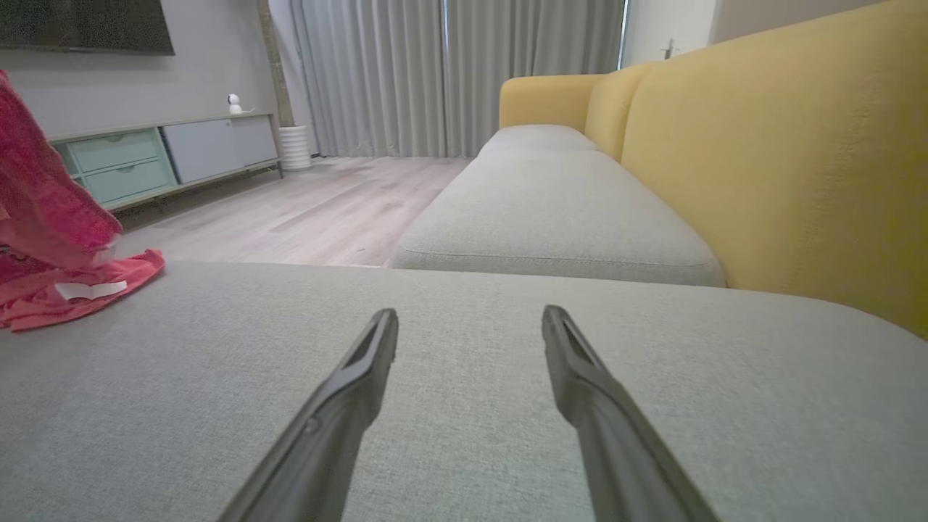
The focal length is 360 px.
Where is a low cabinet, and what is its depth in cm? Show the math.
Position in the image: (159, 151)
Opposite edges: (161, 123), (170, 193)
Size in the image = √((170 - 161)² + (193 - 123)²) = 71 px
True size ≈ 37.6 cm
Distance from the camera = focal length · true size / size in the image = 360 · 37.6 / 71 = 190.6 cm
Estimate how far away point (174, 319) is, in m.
0.337
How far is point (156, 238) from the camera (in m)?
1.713
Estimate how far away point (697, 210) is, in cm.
69.9
